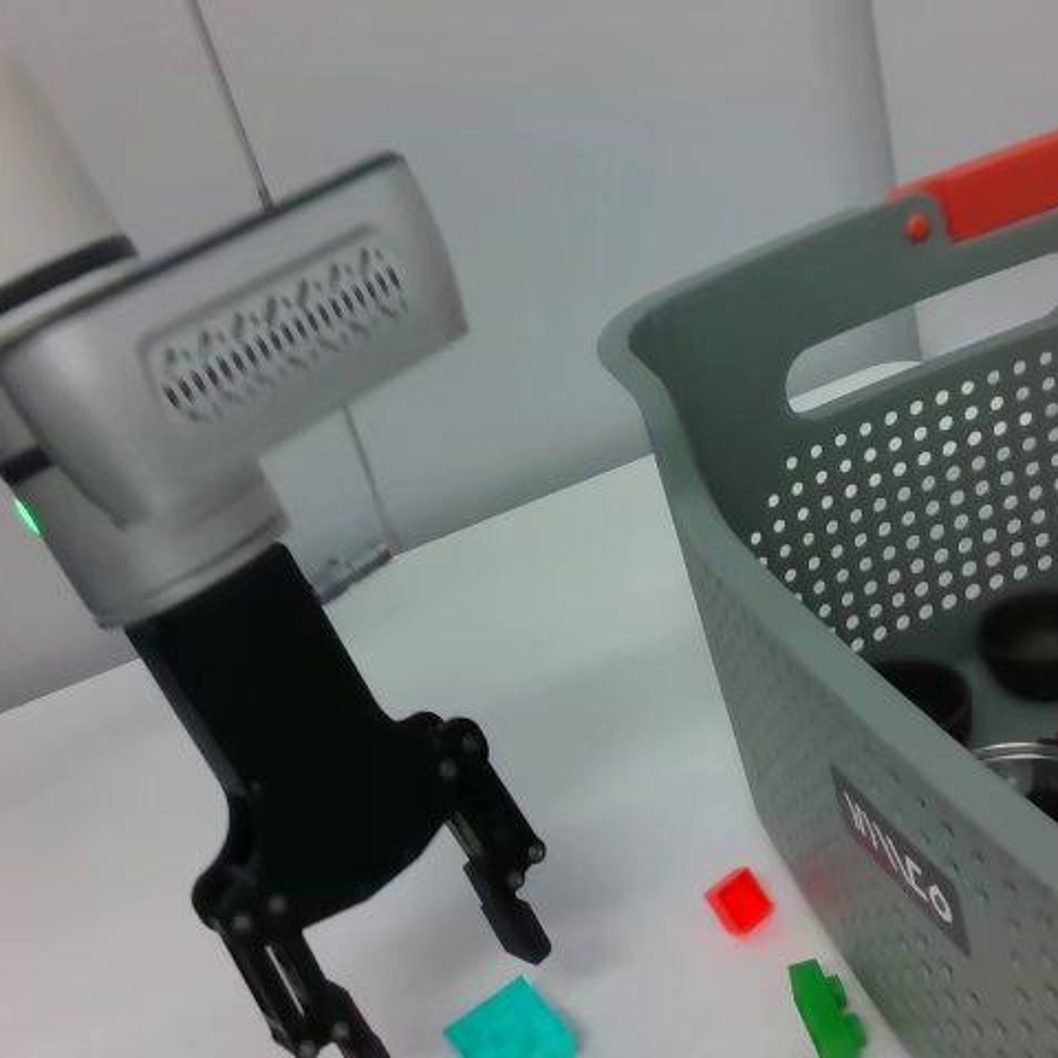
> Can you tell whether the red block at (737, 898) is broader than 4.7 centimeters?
No
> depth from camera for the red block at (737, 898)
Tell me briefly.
The red block at (737, 898) sits about 44.9 centimeters away.
